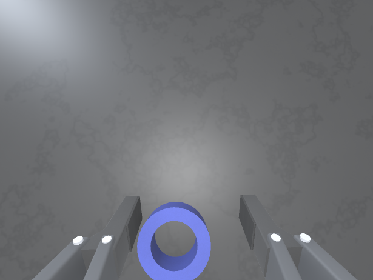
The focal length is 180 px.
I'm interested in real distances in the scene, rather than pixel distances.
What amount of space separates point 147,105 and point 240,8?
0.126m

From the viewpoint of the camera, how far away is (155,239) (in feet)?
0.470

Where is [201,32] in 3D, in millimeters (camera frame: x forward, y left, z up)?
(166, -13, 98)

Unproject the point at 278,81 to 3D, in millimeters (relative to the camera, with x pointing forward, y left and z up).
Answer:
(160, -81, 51)

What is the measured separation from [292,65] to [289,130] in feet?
0.194

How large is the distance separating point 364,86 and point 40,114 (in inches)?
11.07

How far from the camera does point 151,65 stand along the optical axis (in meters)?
0.162

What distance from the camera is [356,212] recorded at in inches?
5.78

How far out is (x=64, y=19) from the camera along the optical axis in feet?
0.547

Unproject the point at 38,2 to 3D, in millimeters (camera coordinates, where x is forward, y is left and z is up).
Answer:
(169, 137, 127)

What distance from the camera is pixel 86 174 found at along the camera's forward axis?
0.149m

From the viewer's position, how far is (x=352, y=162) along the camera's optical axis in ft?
0.498

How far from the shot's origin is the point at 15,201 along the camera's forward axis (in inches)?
5.75

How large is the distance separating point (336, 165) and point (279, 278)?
0.385 ft

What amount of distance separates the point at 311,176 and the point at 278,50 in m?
0.113

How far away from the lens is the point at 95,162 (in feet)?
0.494

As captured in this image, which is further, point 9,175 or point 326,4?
point 326,4

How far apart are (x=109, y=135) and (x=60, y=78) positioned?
6.7cm

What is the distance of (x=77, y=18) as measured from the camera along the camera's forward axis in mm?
167
